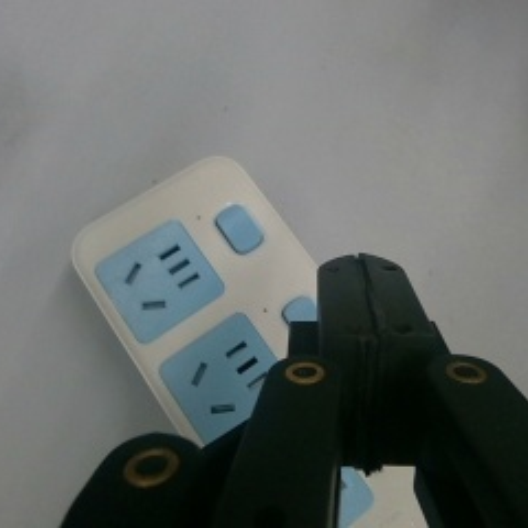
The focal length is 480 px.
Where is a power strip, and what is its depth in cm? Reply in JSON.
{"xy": [194, 265], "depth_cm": 17.0}
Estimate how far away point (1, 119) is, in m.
0.213
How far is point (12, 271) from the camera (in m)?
0.193
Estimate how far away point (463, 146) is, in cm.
22.8
